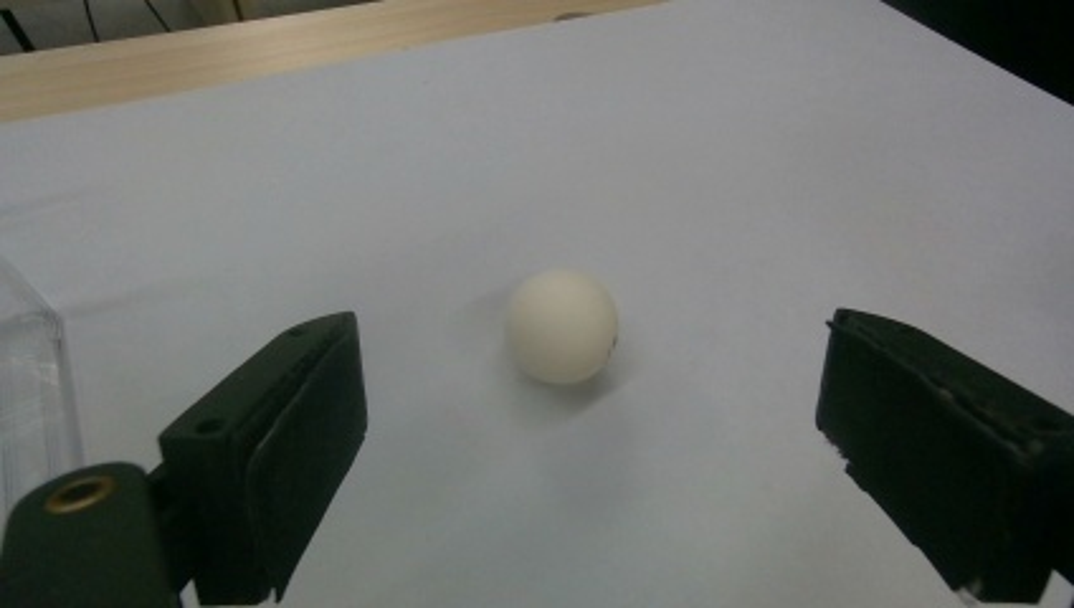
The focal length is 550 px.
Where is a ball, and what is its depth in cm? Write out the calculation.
Pixel: (566, 328)
Opposite edges: (561, 269), (561, 386)
Apparent size = 386 - 269 = 117 px
True size ~ 3.9 cm
Distance = focal length * true size / apparent size = 550 * 3.9 / 117 = 18.3 cm
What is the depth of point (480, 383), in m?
0.198
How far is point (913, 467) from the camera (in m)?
0.065
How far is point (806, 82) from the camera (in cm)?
36.1
